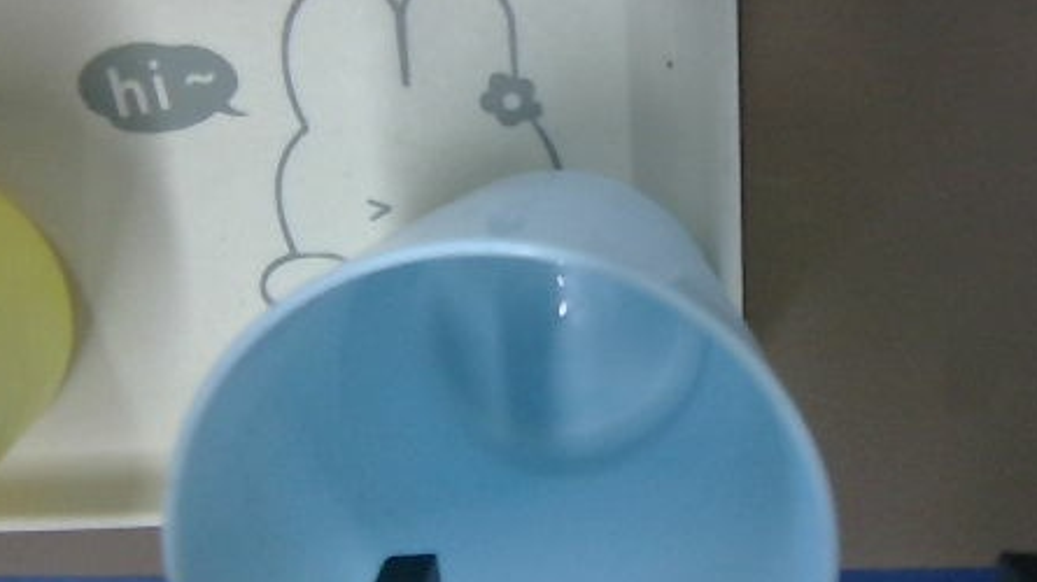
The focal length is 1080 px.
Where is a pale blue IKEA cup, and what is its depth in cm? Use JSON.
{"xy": [499, 506], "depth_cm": 18.2}
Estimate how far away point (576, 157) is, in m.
0.198
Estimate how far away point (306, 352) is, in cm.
15.5
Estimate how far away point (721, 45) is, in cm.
19.0
